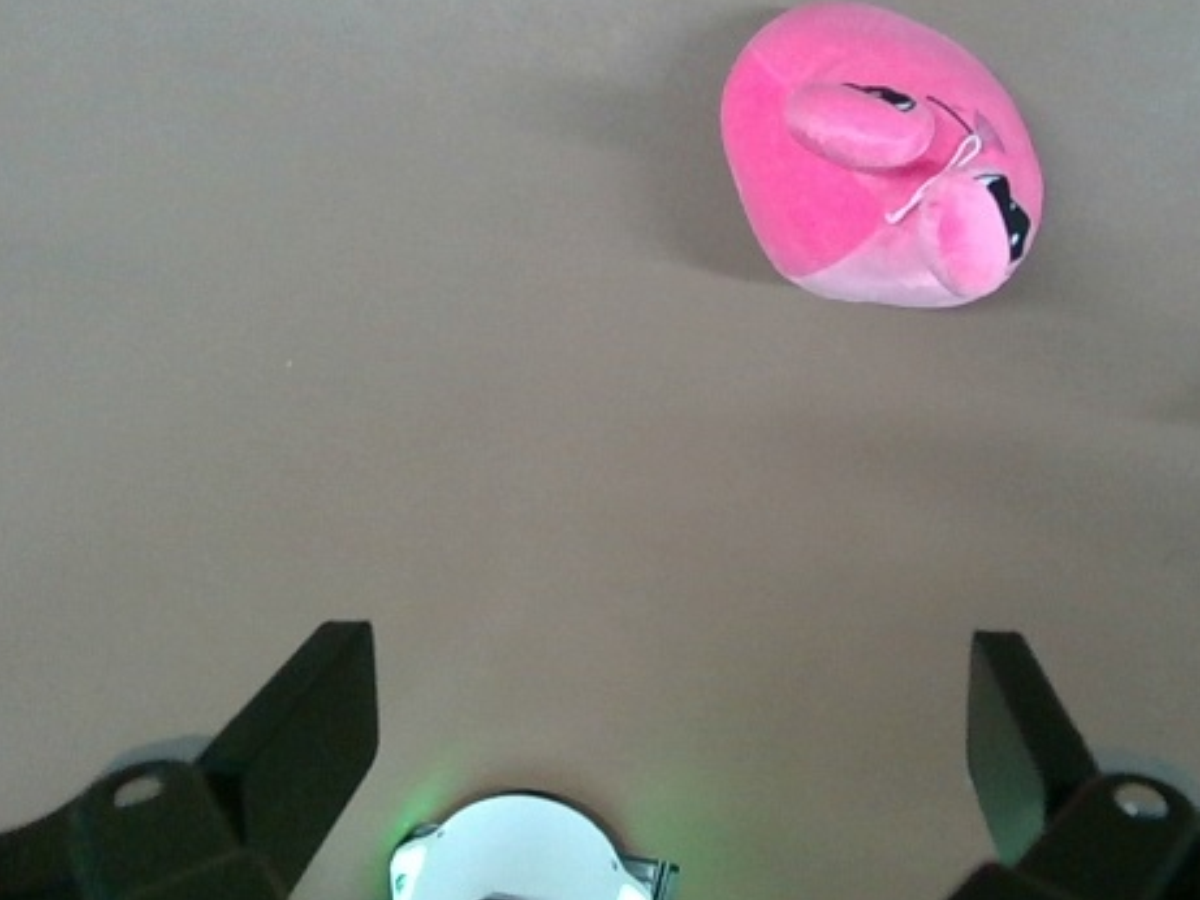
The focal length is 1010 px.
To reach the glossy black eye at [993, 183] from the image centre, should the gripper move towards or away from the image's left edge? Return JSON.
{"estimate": "away from"}
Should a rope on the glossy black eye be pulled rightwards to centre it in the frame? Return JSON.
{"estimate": "no"}
